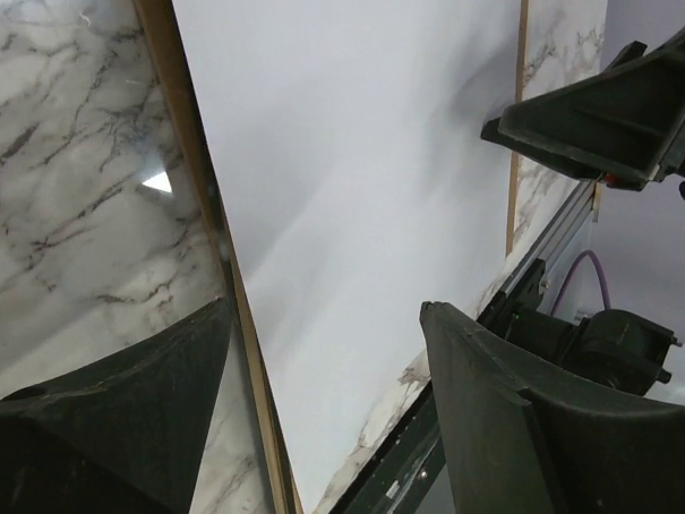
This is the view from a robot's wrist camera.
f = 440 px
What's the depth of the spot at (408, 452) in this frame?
0.400m
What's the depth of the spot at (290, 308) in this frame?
0.232m
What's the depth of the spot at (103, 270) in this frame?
0.156m
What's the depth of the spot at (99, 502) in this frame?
0.071m
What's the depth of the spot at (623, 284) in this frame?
0.712m
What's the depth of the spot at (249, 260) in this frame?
0.204m
